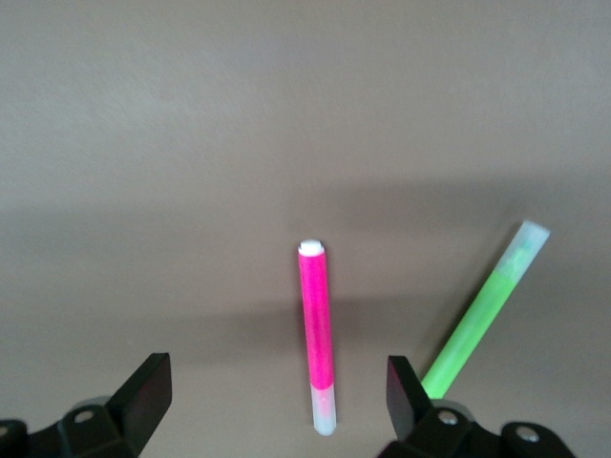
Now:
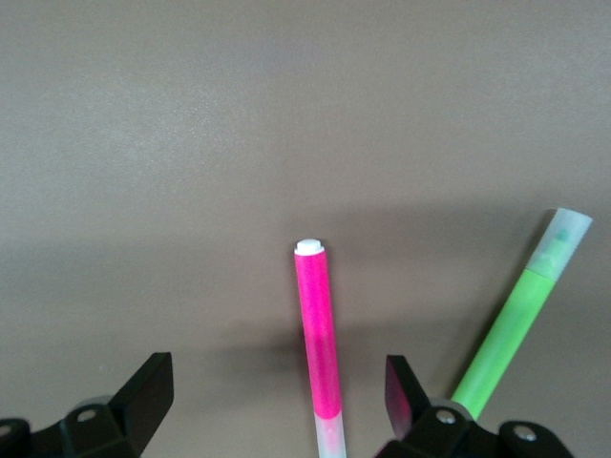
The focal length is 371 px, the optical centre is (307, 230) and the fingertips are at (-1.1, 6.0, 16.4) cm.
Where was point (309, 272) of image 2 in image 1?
[311, 270]
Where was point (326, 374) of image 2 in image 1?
[322, 354]
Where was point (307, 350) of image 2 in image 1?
[306, 333]
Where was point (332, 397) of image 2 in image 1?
[327, 371]
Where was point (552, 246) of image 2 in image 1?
[516, 253]
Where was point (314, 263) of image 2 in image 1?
[315, 263]
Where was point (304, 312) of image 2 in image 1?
[305, 302]
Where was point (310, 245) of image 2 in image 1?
[312, 246]
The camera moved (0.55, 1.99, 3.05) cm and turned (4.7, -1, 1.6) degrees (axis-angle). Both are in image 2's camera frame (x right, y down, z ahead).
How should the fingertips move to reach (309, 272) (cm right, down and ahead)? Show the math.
In image 1: (311, 270)
Lens distortion: small
Without the rotation = (311, 270) rotated by (-4.7, 1, -1.6) degrees = (319, 301)
Disparity in y = 301 - 272 = 29 px
Pixels from centre = 301 - 230 = 71 px
Depth = (focal length * move down - pixels from centre * move ahead) / disparity = (371 * 1.99 - 71 * 3.05) / 29 = (738.29 - 216.55) / 29 = 521.74 / 29 = 18.0 cm
Right of the camera = (x - centre x) * depth / focal length = (309 - 307) * 18.0 / 371 = 0.1 cm
Down from the camera = (y - centre y) * depth / focal length = (272 - 230) * 18.0 / 371 = 2.0 cm
From the fingertips = (right, down, depth) - fingertips = (0.1, 2.0, 18.0) - (-1.1, 6.0, 16.4) = (1.2, -4.0, 1.6) cm
Between the fingers? no
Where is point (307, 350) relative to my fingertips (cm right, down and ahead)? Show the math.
In image 1: (306, 333)
Lens distortion: small
Without the rotation = (306, 333) rotated by (-4.7, 1, -1.6) degrees = (316, 367)
Disparity in y = 367 - 350 = 17 px
Pixels from centre = 367 - 230 = 137 px
Depth = (focal length * move down - pixels from centre * move ahead) / disparity = (371 * 1.99 - 137 * 3.05) / 17 = (738.29 - 417.85) / 17 = 320.44 / 17 = 18.8 cm
Right of the camera = (x - centre x) * depth / focal length = (307 - 307) * 18.8 / 371 = 0.0 cm
Down from the camera = (y - centre y) * depth / focal length = (350 - 230) * 18.8 / 371 = 6.1 cm
From the fingertips = (right, down, depth) - fingertips = (0.0, 6.1, 18.8) - (-1.1, 6.0, 16.4) = (1.1, 0.1, 2.4) cm
Between the fingers? no
